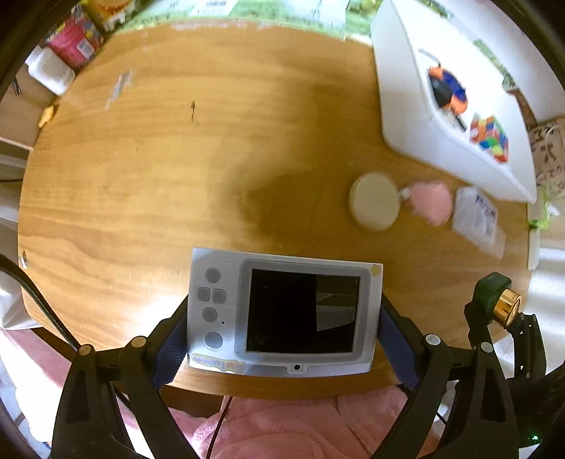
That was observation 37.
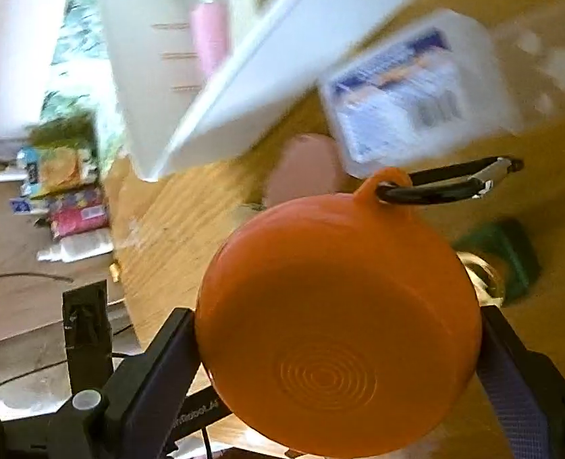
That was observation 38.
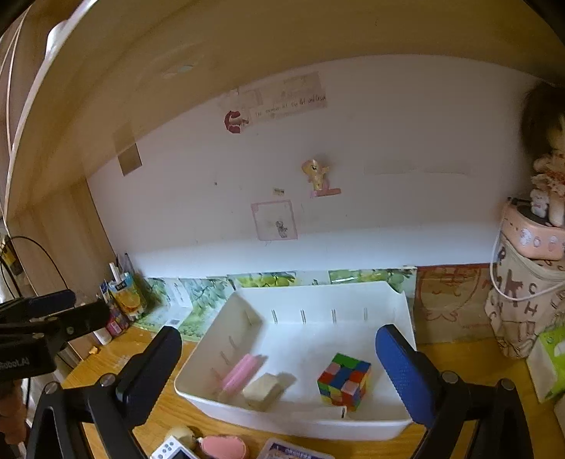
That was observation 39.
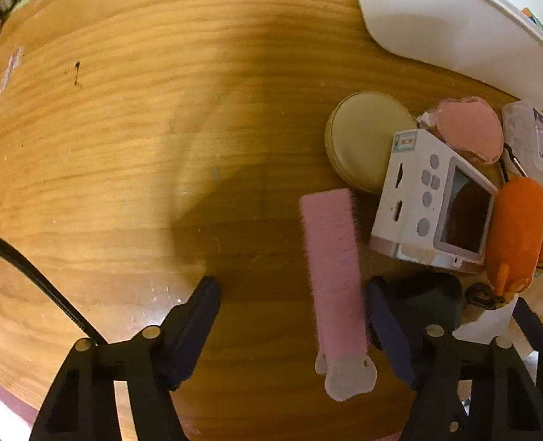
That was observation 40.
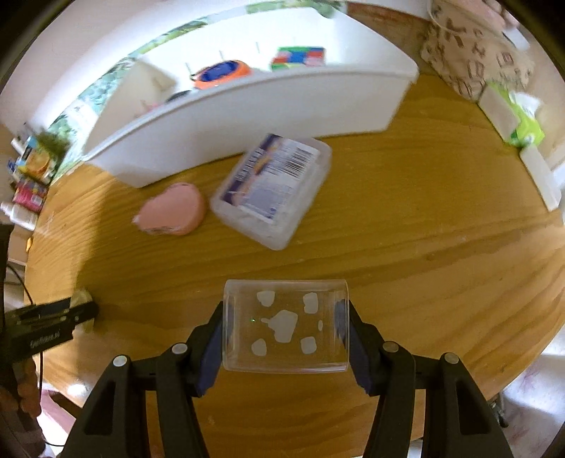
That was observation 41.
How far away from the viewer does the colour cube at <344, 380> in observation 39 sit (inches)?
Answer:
9.5 inches.
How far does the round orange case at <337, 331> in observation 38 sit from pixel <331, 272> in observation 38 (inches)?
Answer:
0.6 inches.
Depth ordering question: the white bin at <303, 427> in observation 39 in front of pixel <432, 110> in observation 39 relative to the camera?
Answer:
Yes.
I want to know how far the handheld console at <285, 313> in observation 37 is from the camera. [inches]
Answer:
3.5 inches.
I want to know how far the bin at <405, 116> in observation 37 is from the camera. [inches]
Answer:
7.5 inches.
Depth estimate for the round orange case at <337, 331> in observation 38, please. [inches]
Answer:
3.5 inches.
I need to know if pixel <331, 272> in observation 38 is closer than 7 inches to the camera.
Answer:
Yes.
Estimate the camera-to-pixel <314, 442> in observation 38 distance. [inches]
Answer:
4.1 inches.
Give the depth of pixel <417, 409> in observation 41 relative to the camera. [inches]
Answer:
4.7 inches.
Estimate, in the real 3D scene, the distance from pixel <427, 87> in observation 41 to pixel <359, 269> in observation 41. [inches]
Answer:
12.4 inches.
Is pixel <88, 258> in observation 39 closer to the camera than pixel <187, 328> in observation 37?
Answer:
No.
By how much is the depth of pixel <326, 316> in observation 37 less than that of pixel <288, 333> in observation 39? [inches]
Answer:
12.8 inches.
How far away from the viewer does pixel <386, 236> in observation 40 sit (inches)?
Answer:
3.9 inches.
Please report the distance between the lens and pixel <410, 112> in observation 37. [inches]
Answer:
7.6 inches.
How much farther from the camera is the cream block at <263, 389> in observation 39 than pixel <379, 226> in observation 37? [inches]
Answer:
4.1 inches.
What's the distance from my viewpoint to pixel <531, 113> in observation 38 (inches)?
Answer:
5.1 inches.
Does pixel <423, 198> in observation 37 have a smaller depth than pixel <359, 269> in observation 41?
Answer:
No.
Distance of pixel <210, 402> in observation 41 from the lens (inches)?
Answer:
5.5 inches.
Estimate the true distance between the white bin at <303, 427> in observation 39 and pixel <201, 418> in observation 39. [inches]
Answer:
7.3 inches.
